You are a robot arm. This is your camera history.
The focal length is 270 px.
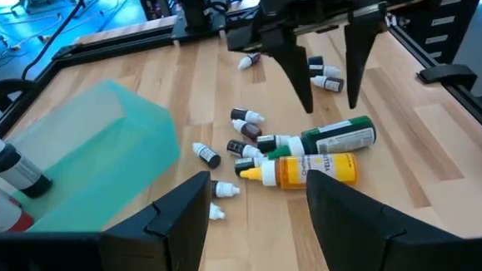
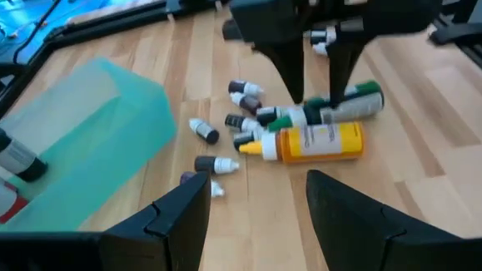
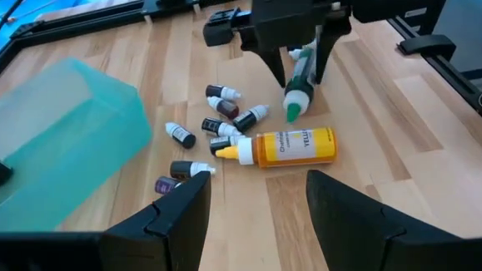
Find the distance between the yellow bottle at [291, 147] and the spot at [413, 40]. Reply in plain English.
I get 260mm.

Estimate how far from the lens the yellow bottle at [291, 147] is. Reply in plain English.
258mm from the camera.

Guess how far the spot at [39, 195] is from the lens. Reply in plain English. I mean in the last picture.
247mm.

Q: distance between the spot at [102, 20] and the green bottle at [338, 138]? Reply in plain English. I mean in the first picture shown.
About 3743mm, straight-line.

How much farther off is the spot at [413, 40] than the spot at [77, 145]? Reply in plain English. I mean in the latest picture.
Roughly 111mm farther from the camera.

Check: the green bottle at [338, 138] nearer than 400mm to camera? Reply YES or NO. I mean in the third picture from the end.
YES.

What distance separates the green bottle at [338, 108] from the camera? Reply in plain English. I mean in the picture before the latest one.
275mm, roughly.

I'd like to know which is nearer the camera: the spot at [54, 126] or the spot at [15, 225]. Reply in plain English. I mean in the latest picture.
The spot at [15, 225], by the look of it.

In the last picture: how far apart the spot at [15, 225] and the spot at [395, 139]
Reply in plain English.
Roughly 376mm.

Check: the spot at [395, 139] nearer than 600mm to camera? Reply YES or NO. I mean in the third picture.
YES.

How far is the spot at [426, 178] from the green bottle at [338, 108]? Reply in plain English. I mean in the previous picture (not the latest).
Around 98mm, point to point.

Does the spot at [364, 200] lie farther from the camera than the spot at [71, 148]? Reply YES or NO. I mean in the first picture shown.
NO.

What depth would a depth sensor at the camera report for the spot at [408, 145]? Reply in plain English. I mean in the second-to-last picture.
Around 264mm.

